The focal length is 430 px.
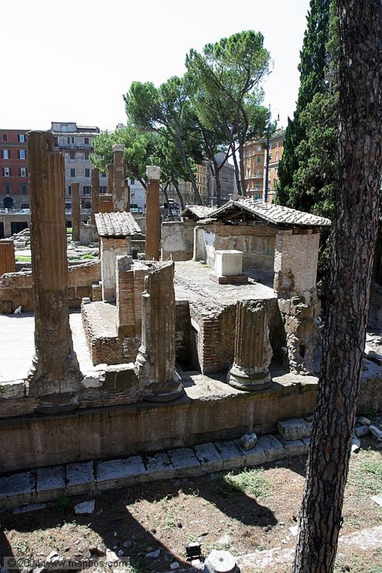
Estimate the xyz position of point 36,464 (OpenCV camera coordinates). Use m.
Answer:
(-2.25, 2.60, 6.28)

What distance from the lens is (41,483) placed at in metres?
5.90

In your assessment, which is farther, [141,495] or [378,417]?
[378,417]

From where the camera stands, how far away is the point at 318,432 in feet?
11.7

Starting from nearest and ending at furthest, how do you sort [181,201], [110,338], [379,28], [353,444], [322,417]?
[379,28] < [322,417] < [353,444] < [110,338] < [181,201]

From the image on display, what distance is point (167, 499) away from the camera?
19.1 ft

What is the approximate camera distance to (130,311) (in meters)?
9.00

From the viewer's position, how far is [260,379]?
721 cm

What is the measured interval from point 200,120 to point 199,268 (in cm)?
1447

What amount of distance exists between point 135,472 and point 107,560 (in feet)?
4.80

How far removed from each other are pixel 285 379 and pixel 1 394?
462 cm

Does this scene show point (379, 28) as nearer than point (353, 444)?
Yes

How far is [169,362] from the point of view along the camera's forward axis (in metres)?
6.74

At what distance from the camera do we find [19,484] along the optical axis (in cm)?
586

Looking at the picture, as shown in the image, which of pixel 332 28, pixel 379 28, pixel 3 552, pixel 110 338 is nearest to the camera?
pixel 379 28

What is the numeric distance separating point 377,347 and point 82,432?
9167 mm

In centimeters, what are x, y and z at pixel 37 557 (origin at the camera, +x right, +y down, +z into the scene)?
(-172, 302, 480)

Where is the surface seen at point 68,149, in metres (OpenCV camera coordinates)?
(-14.27, -16.03, 50.12)

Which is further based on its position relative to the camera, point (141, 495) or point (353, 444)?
point (353, 444)

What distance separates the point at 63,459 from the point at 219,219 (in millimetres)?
9285

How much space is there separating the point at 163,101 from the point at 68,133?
28.1 m

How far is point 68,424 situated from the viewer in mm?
6285

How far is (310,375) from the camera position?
7938 millimetres
